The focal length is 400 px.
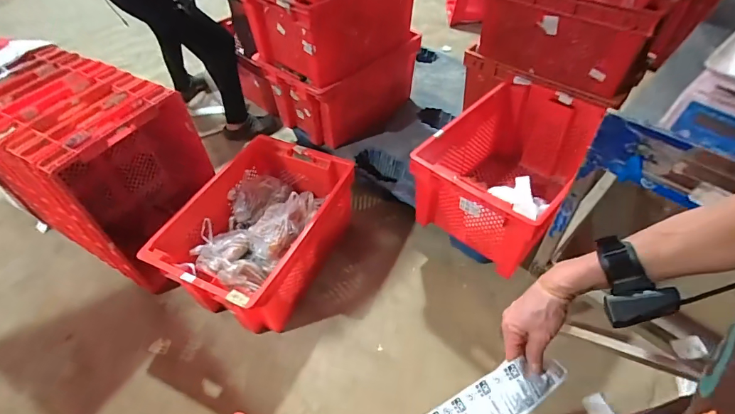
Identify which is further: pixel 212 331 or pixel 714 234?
pixel 212 331

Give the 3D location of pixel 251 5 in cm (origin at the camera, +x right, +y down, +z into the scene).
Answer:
(-43.3, -75.6, 149.2)

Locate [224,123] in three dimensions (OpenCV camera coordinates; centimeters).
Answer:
(-81.0, -47.3, 225.1)

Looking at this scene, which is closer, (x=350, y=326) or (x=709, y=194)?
(x=709, y=194)

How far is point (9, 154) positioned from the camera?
3.635ft

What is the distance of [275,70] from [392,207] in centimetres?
74.7

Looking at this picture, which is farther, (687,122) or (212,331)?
(212,331)

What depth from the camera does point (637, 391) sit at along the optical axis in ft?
3.73

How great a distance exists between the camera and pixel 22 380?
51.43 inches

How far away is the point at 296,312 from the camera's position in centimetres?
145.0

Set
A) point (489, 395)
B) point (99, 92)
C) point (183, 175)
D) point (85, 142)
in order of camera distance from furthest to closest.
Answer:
point (183, 175)
point (99, 92)
point (85, 142)
point (489, 395)

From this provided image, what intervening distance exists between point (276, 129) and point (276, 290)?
1190 millimetres

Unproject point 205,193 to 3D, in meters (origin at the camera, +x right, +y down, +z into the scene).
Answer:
(-0.589, -0.050, 1.444)

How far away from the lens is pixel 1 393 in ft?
4.18

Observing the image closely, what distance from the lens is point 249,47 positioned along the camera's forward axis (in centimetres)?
224.5

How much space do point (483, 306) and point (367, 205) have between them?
609 mm

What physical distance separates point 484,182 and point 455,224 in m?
0.25

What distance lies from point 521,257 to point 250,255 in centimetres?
89.7

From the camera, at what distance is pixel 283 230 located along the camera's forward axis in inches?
52.70

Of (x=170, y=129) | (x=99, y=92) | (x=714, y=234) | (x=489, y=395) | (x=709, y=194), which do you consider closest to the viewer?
(x=714, y=234)

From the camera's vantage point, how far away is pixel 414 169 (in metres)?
1.30

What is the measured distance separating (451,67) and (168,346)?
6.488 feet

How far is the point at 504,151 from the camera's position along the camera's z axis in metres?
1.52
